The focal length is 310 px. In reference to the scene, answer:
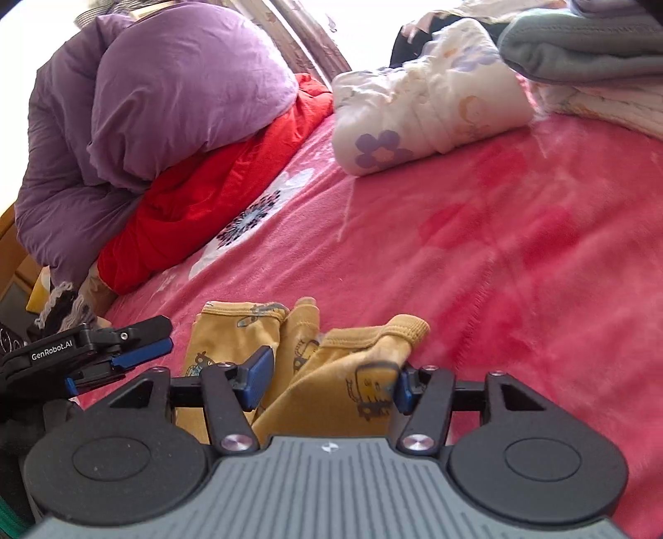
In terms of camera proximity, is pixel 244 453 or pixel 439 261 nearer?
pixel 244 453

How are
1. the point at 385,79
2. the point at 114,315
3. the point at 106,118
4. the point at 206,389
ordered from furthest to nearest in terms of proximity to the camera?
the point at 114,315 > the point at 106,118 > the point at 385,79 > the point at 206,389

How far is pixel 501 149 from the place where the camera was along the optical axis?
0.210 meters

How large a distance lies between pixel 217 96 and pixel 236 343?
0.432 meters

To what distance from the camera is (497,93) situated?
0.194 m

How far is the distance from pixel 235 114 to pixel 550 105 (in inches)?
18.19

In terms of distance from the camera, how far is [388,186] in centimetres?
26.7

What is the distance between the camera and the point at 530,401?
2.67 inches

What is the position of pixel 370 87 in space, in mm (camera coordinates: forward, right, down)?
(283, 46, -207)

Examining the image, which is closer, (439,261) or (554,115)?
(439,261)

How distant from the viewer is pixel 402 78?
244mm

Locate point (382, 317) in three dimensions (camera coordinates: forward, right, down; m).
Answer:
(0.177, 0.032, 0.021)

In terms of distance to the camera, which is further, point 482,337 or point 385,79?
point 385,79

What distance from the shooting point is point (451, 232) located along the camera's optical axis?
18.6 cm

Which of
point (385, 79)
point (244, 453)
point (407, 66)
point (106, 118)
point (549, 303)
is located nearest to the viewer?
point (244, 453)

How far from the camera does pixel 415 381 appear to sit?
0.093m

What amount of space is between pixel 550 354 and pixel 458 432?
2.16 inches

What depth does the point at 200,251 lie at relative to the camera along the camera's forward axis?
461 millimetres

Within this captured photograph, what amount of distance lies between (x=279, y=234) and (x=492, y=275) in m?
0.231

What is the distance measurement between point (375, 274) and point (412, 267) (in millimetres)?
27

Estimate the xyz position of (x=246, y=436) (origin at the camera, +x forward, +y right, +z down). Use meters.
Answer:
(0.061, -0.018, 0.035)

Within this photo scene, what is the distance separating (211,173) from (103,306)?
1.401 ft

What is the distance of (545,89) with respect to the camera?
20.3 centimetres
